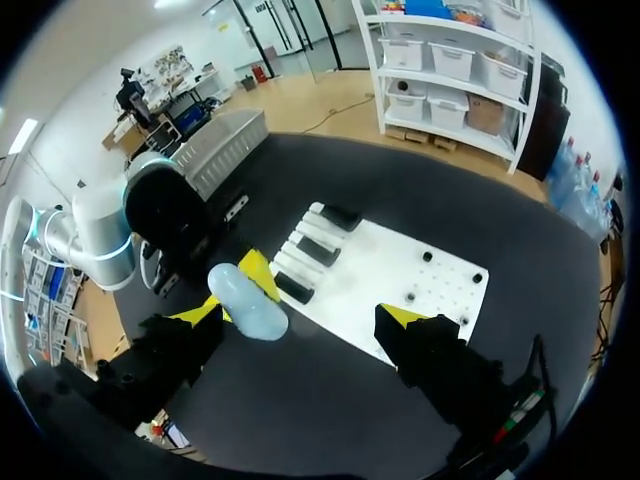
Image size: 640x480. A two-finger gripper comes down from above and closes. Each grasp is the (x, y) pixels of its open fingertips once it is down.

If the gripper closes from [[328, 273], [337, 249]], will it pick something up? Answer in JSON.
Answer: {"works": true}

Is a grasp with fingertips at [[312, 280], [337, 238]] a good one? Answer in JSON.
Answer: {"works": true}

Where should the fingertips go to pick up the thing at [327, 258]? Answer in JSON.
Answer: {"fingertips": [[312, 269], [327, 243]]}

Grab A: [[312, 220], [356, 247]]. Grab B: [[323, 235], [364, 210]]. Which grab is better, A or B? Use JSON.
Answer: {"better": "B", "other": "slips"}

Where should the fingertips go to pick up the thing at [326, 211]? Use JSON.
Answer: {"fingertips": [[326, 239], [352, 203]]}

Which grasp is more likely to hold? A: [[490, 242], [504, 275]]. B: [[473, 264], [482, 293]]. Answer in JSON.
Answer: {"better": "B", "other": "misses"}

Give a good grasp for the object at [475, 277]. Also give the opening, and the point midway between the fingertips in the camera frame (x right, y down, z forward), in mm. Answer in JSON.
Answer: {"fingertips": [[474, 267], [481, 290]], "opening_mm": 33, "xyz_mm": [222, 59, 204]}

